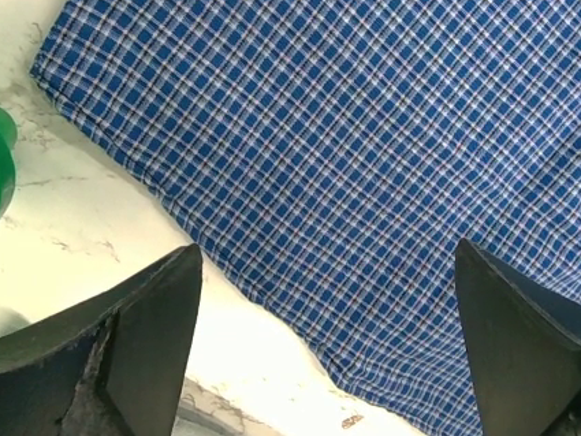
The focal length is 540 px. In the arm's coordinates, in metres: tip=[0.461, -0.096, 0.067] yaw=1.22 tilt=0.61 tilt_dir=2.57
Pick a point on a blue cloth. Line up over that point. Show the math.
Blue cloth: pixel (356, 63)
Where the gripper would land: (306, 200)
Error right in the picture ≈ 0.018 m
Error up in the picture ≈ 0.049 m
Picture right, in the arm's axes = (cos(yaw), sin(yaw)) = (cos(1.22), sin(1.22)) = (0.344, 0.939)
Picture up, in the arm's axes = (-sin(yaw), cos(yaw)) = (-0.939, 0.344)
Move = error right · picture right + error up · picture up = 0.018 · (0.344, 0.939) + 0.049 · (-0.939, 0.344) = (-0.040, 0.034) m
Goal = tip + move = (0.461, -0.096) + (-0.040, 0.034) = (0.421, -0.062) m
Distance to move = √((-0.040)² + 0.034²) = 0.052 m
Lined up to begin with (within 0.02 m)? 0.052 ≥ 0.02, so no
